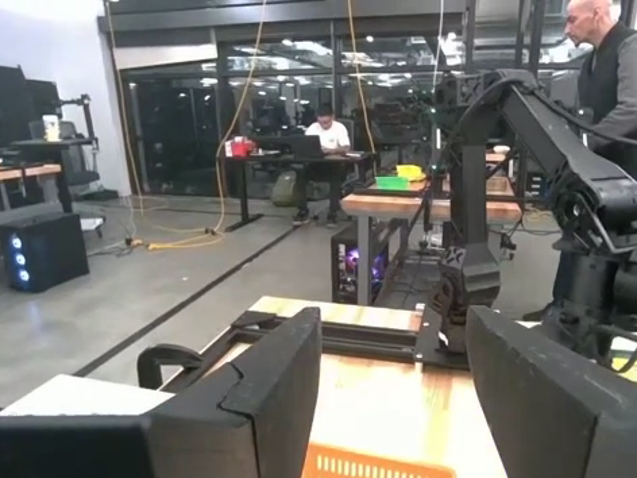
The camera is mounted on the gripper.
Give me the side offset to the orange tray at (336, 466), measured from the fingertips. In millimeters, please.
33 mm left
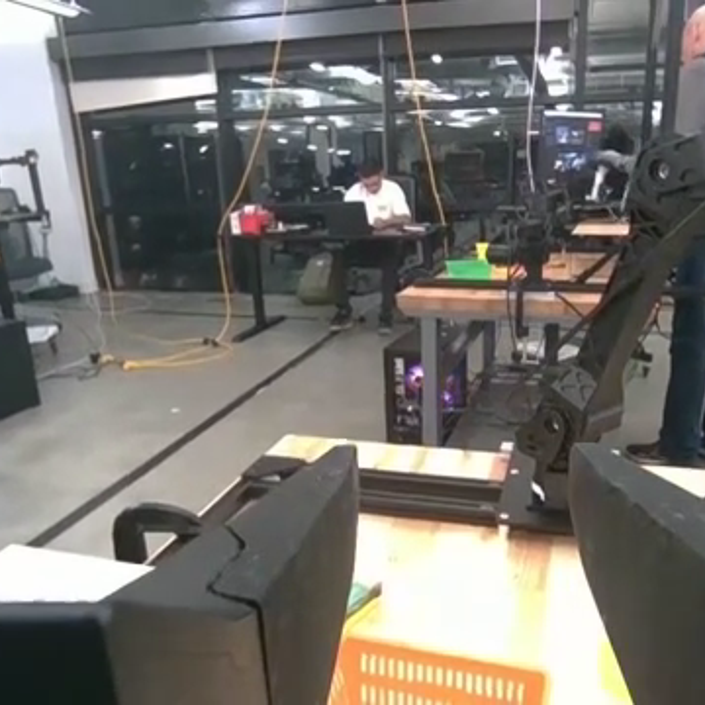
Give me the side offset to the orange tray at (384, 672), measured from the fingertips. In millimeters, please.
32 mm left
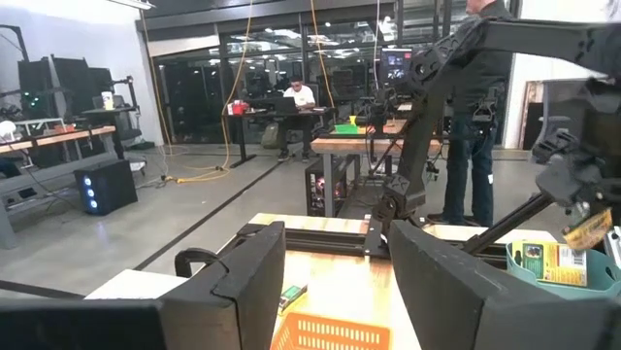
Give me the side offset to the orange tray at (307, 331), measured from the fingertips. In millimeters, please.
19 mm left
